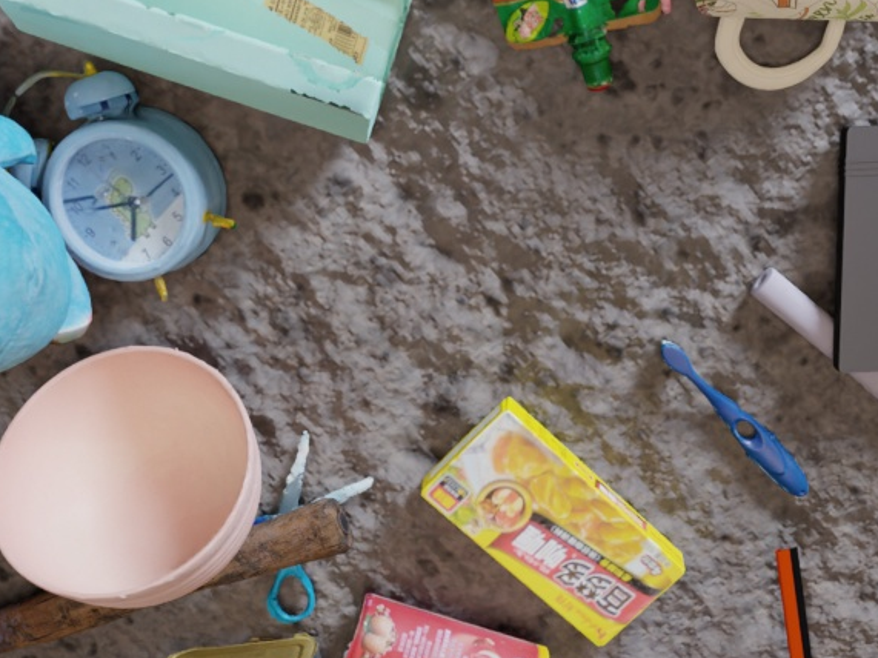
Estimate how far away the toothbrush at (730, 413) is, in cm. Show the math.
Edges: (660, 344), (808, 492)
True size parallel to the image plane ≈ 12.2 cm
Size in the image = √((808 - 660)² + (492 - 344)²) = 209 px
Focal length ≈ 1410 px
Distance = focal length · true size / size in the image = 1410 · 12.2 / 209 = 82.3 cm
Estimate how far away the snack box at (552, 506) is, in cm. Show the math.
Edges: (459, 441), (645, 609)
True size parallel to the image plane ≈ 15.1 cm
Size in the image = √((645 - 459)² + (609 - 441)²) = 251 px
Distance = focal length · true size / size in the image = 1410 · 15.1 / 251 = 84.8 cm
